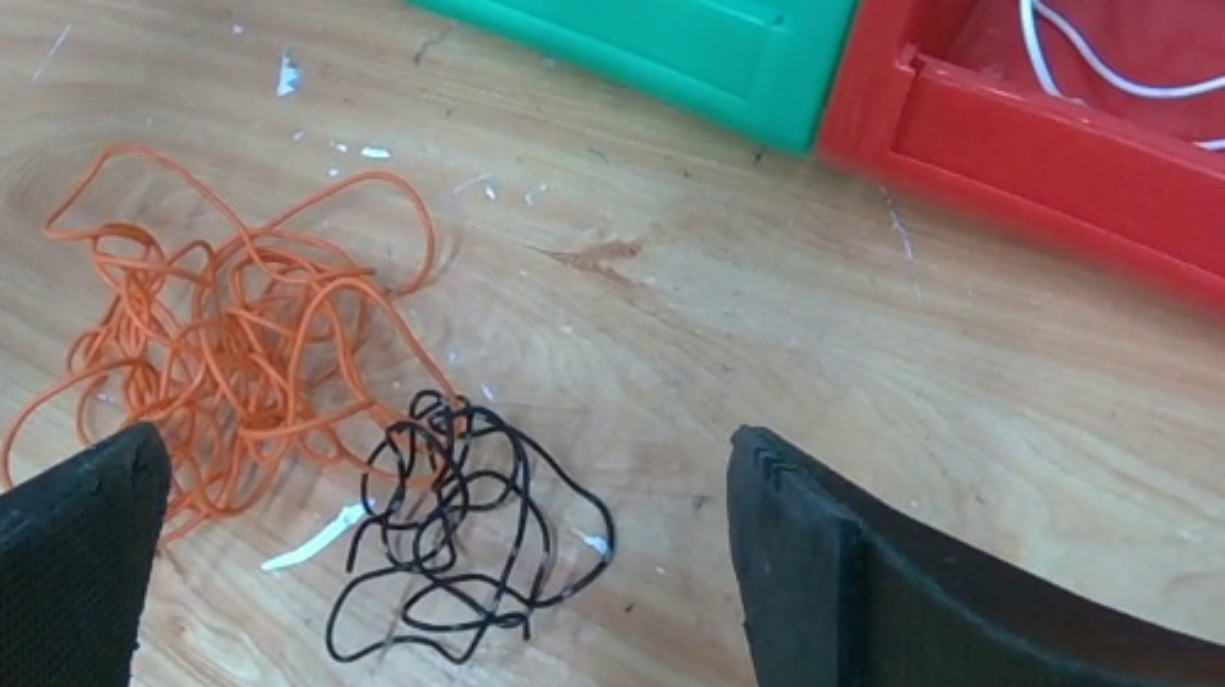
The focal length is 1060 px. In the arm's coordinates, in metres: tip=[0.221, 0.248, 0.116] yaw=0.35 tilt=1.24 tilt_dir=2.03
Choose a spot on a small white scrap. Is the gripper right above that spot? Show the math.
Small white scrap: at (344, 521)
Spot straight below the gripper: (608, 556)
Gap right in the image ≈ -0.067 m
Gap up in the image ≈ 0.011 m
Image right, in the arm's axes = (cos(yaw), sin(yaw)) = (cos(0.35), sin(0.35)) = (0.939, 0.343)
Image up, in the arm's axes = (-sin(yaw), cos(yaw)) = (-0.343, 0.939)
Move = gap right · image right + gap up · image up = -0.067 · (0.939, 0.343) + 0.011 · (-0.343, 0.939) = (-0.067, -0.013) m
Target = tip + move = (0.221, 0.248) + (-0.067, -0.013) = (0.154, 0.235) m
Length of the move = √((-0.067)² + (-0.013)²) = 0.068 m
Lined up (within 0.02 m)? 0.068 ≥ 0.02, so no
